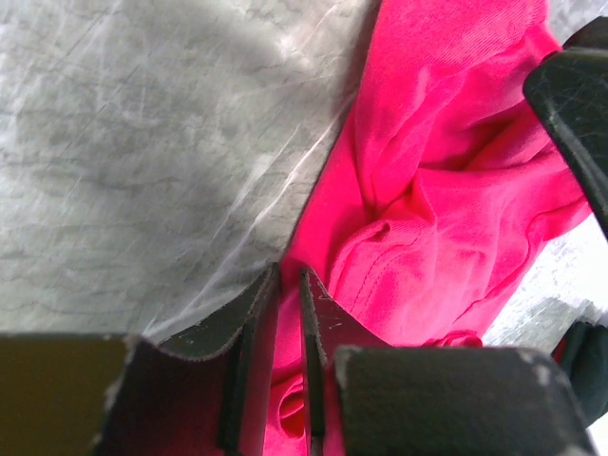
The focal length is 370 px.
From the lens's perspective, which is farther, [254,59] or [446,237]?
[446,237]

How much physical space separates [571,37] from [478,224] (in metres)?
0.09

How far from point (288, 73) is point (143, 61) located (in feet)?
0.14

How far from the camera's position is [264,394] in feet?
0.38

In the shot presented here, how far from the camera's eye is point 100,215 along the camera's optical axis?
105 mm

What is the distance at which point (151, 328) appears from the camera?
0.433 ft

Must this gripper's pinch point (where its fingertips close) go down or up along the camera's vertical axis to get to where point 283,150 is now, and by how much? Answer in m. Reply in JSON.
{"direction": "up", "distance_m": 0.045}

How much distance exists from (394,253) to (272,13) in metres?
0.10

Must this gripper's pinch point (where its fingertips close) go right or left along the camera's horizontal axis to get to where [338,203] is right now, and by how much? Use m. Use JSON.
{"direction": "right", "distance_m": 0.020}

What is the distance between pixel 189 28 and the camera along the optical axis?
0.10 metres

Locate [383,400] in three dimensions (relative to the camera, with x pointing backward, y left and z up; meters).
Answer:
(-0.030, -0.007, -0.014)

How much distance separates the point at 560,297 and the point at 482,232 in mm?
308

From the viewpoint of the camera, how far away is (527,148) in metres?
0.17

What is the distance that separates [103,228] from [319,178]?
0.08 metres

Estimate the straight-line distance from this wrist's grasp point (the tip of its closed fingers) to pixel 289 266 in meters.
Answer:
0.003

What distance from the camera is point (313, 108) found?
5.04 inches

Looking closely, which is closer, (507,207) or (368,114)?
(368,114)

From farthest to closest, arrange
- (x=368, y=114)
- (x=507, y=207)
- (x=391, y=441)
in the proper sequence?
(x=507, y=207) > (x=368, y=114) > (x=391, y=441)

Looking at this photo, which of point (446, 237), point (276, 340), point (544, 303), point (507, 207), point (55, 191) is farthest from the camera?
point (544, 303)

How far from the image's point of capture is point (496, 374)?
0.03 meters

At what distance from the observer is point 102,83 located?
0.09m

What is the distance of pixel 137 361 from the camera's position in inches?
1.39

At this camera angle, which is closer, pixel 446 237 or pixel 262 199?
pixel 262 199

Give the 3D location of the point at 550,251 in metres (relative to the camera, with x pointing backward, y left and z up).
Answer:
(-0.326, -0.220, -0.018)

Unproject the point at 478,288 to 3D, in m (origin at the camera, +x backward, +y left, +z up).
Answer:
(-0.239, -0.114, -0.037)

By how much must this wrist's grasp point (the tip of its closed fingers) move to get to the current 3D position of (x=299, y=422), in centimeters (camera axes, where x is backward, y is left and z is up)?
(-1.5, -0.5, -6.8)

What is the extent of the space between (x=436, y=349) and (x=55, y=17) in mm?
100
